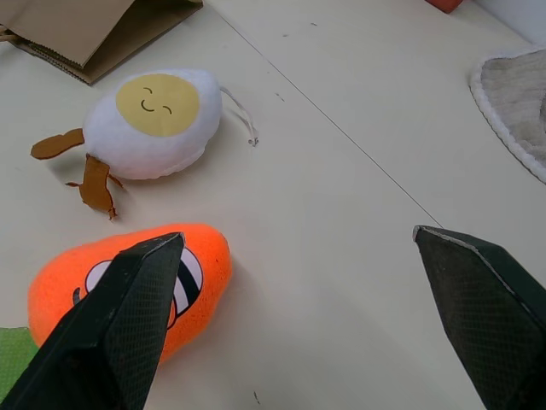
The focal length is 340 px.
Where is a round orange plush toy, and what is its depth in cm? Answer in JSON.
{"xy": [72, 273], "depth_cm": 14.5}
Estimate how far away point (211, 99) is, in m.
0.226
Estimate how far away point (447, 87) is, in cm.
36.6
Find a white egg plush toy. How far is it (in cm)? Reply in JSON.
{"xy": [150, 127], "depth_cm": 20.1}
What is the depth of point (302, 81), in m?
0.317
